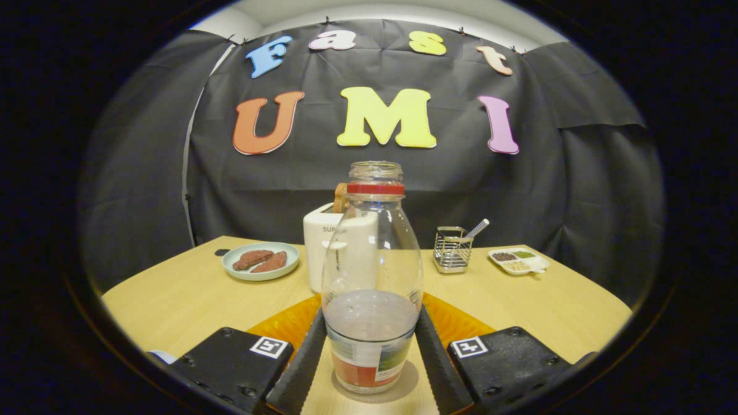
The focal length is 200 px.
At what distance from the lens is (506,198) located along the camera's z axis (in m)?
0.641

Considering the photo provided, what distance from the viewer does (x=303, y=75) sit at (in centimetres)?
65.3

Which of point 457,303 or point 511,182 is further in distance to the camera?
point 511,182

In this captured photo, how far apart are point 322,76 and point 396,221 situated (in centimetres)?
86.9

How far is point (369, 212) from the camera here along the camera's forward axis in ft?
0.329

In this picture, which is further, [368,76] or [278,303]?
[368,76]

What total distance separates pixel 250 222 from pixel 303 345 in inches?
29.83

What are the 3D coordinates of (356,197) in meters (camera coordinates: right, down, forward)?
(-0.007, -0.006, 0.103)

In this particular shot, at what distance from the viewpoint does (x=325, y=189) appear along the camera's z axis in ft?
2.177

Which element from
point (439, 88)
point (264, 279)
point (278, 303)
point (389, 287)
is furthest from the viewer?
point (439, 88)

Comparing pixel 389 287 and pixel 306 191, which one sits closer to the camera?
pixel 389 287

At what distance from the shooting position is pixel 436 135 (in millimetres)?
638

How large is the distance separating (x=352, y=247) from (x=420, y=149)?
62.3cm

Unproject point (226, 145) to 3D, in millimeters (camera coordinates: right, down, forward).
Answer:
(-621, -323, 677)

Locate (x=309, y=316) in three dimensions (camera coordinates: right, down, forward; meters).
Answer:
(-0.035, 0.074, 0.099)

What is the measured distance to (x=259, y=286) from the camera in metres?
0.342

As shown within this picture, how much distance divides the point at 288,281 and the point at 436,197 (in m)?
0.521

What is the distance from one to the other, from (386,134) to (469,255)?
0.503 meters

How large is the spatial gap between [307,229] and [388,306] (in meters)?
0.257

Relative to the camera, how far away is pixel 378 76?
0.643 metres

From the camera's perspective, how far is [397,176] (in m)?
0.104

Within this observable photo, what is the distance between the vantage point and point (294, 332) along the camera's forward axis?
8.1 centimetres

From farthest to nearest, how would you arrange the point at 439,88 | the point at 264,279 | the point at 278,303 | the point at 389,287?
the point at 439,88 → the point at 264,279 → the point at 278,303 → the point at 389,287
